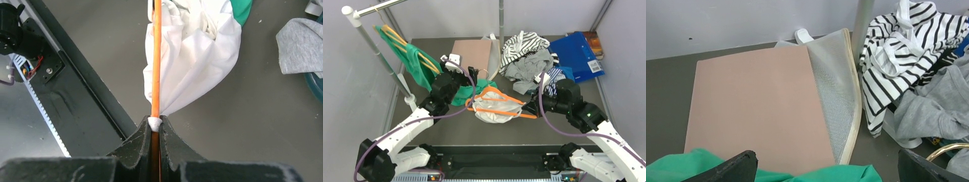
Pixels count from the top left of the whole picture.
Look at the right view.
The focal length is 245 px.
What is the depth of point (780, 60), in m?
0.52
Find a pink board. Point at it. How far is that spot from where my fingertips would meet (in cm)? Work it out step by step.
Where the fingertips would meet: at (825, 155), depth ≈ 14.9 cm
Pink board: at (755, 109), depth ≈ 45.0 cm
Ahead = object depth - fingertip depth = 45.0 - 14.9 = 30.1 cm
Right of the fingertips ≈ -12.7 cm
Down from the fingertips ≈ -4.7 cm
Total distance = √(ahead² + right² + down²) = √(30.1² + (-12.7)² + (-4.7)²) = 33.0 cm
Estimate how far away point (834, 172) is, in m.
0.34
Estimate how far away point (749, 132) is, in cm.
42.4
